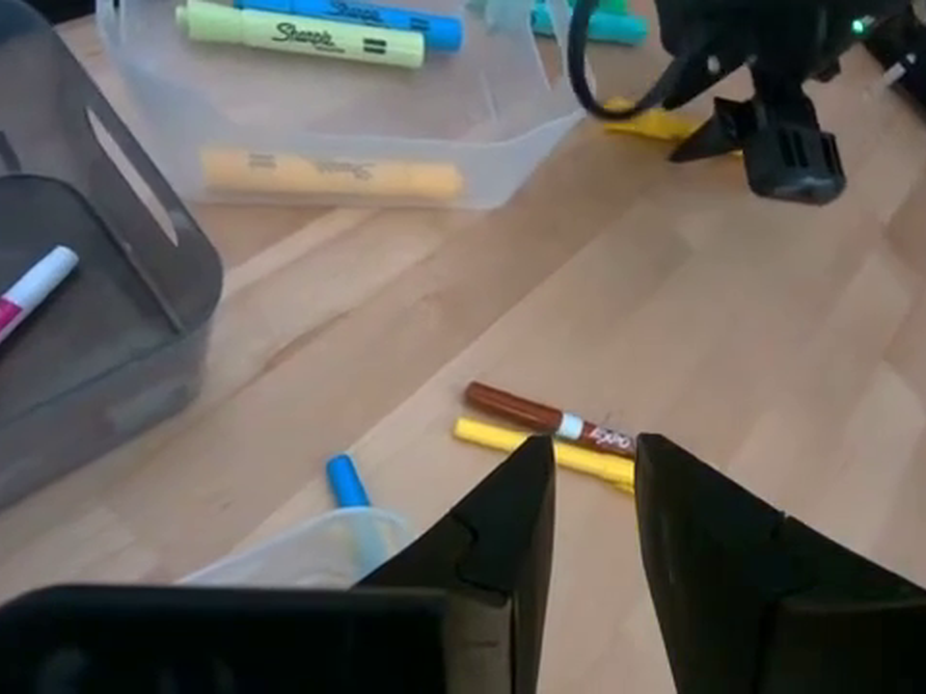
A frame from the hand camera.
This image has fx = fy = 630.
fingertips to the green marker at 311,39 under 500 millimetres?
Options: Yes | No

Yes

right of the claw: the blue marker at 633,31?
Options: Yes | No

Yes

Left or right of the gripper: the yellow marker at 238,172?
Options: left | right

left

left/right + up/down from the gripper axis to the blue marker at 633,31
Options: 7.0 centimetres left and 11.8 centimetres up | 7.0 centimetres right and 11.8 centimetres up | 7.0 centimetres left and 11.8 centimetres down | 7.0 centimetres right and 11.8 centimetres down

7.0 centimetres right and 11.8 centimetres up

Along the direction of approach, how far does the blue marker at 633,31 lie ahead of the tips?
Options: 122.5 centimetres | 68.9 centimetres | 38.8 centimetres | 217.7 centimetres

38.8 centimetres

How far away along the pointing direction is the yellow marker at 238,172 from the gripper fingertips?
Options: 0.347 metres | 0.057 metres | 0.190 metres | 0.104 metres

0.190 metres

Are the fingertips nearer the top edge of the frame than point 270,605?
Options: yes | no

yes

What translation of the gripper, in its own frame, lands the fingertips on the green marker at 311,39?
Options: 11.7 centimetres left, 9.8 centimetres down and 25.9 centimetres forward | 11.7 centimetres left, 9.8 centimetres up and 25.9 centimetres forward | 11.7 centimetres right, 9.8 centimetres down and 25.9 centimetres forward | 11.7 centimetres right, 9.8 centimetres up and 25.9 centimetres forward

11.7 centimetres left, 9.8 centimetres up and 25.9 centimetres forward

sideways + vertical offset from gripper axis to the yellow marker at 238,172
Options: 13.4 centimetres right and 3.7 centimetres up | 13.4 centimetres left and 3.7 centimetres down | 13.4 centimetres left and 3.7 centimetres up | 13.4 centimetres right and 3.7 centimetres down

13.4 centimetres left and 3.7 centimetres up

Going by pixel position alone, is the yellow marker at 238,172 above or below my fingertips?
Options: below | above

above

